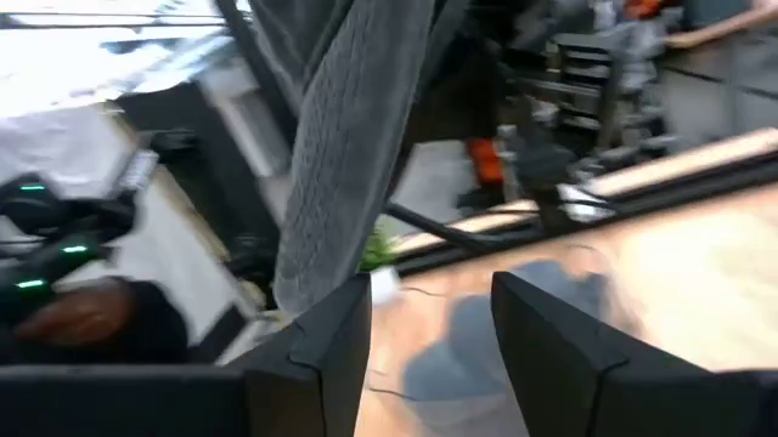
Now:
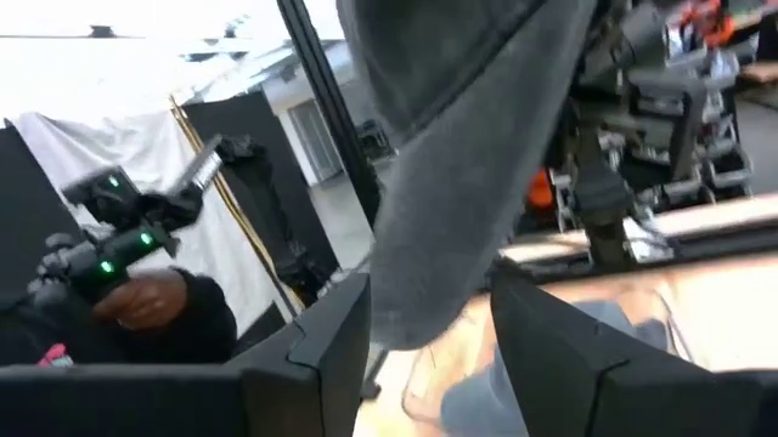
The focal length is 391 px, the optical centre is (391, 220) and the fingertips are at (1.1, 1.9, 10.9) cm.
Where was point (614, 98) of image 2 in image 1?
[542, 63]
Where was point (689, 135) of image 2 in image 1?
[616, 99]
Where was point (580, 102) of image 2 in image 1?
[510, 67]
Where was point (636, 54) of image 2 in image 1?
[567, 21]
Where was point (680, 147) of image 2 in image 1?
[607, 111]
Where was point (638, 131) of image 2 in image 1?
[566, 96]
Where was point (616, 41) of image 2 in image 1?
[545, 8]
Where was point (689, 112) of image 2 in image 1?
[615, 76]
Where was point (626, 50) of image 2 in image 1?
[558, 17]
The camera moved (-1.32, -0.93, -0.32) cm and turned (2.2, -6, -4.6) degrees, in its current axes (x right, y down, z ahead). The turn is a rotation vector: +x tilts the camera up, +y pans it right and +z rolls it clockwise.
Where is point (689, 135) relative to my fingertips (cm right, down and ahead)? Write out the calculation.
In image 1: (616, 99)
Lens distortion: small
Corrected for the turn = (616, 99) rotated by (-2.2, 6, 4.6) degrees = (681, 128)
Disparity in x = 681 - 689 = -8 px, too small to triangulate
Depth ≈ 19.9 cm
Right of the camera ≈ 15.4 cm
Down from the camera ≈ -4.4 cm
From the fingertips = (right, down, depth) - fingertips = (15.4, -4.4, 19.9) - (1.1, 1.9, 10.9) = (14.3, -6.3, 9.0) cm
Is that point where the fingertips would close? no
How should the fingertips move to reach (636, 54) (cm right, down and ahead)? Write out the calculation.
In image 1: (567, 21)
Lens distortion: small
Corrected for the turn = (567, 21) rotated by (-2.2, 6, 4.6) degrees = (631, 46)
Disparity in y = 46 - 54 = -8 px, too small to triangulate
Depth ≈ 26.3 cm
Right of the camera ≈ 16.7 cm
Down from the camera ≈ -11.4 cm
From the fingertips = (right, down, depth) - fingertips = (16.7, -11.4, 26.3) - (1.1, 1.9, 10.9) = (15.6, -13.3, 15.4) cm
Is that point where the fingertips would close? no
